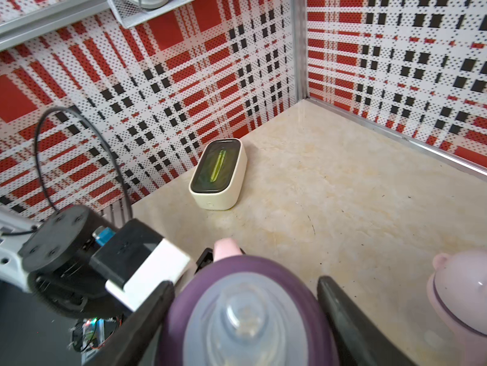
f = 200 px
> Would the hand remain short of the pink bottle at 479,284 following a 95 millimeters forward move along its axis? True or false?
false
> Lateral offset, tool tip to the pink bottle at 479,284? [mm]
214 millimeters to the right
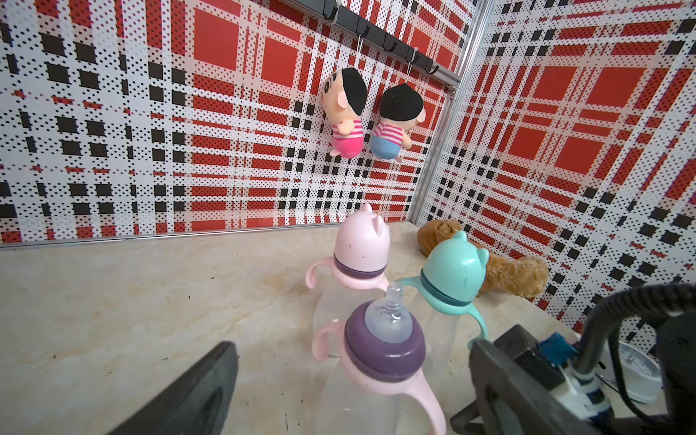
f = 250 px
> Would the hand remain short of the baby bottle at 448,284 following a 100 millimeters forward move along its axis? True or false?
true
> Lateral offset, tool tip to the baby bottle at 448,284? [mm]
113 millimeters to the right
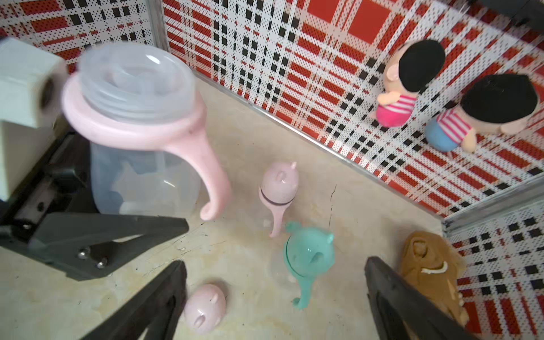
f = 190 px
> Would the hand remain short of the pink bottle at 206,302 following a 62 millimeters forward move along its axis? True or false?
true
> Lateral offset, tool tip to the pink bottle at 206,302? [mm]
110 millimeters to the left
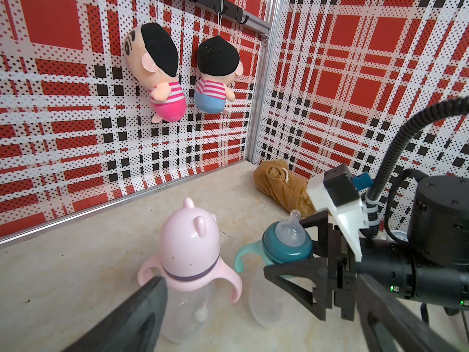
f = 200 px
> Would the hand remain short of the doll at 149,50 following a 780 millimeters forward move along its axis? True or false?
false
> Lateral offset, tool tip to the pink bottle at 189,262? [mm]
73 millimeters to the left
